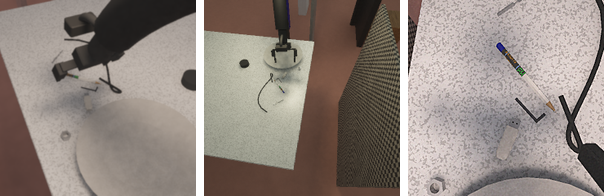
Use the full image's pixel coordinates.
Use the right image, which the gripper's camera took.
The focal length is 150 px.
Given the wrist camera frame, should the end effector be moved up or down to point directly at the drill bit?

Up.

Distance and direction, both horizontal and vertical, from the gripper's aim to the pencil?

The move is 46 mm to the right and 17 mm up.

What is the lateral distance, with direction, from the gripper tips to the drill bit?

Approximately 34 mm to the right.

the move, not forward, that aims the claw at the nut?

Needs 72 mm to the left and 111 mm down to point at the nut.

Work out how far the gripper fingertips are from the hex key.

It measures 125 mm.

